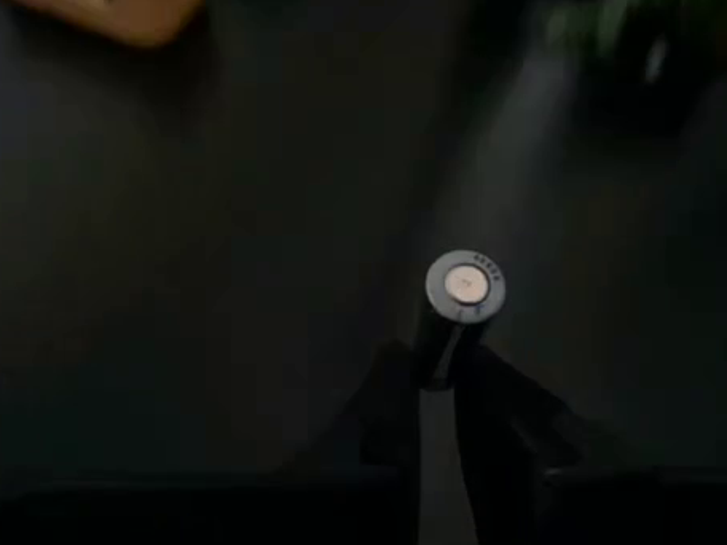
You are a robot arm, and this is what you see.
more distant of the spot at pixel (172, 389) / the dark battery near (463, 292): spot at pixel (172, 389)
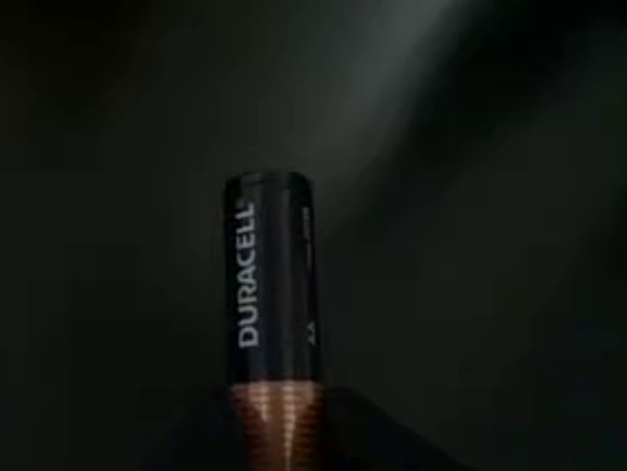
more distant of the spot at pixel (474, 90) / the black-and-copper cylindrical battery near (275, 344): spot at pixel (474, 90)
